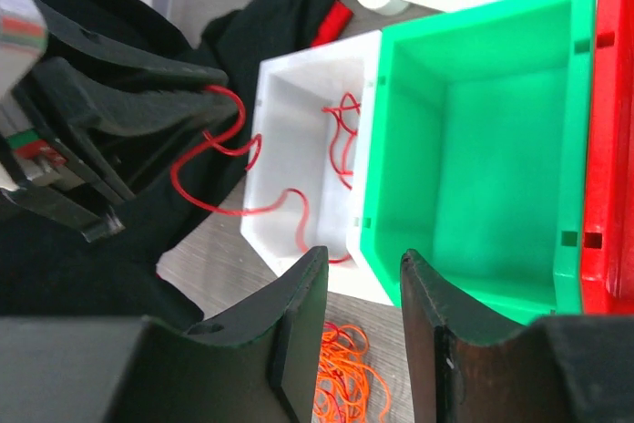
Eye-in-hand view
Can you tell me whether the black garment near 56,274 or the green bin near 475,195 is farther from the gripper's fingertips?
the black garment
Which horizontal direction does the green bin near 475,195 take toward the white bin near 308,77 in this image, right or left?
left
Within the camera frame, is the black garment near 56,274 situated up or down from the white bin near 308,77?
down
Picture the gripper moving 8.2 cm forward the way it points: would its fingertips end up past the white bin near 308,77? (Y/N)
N
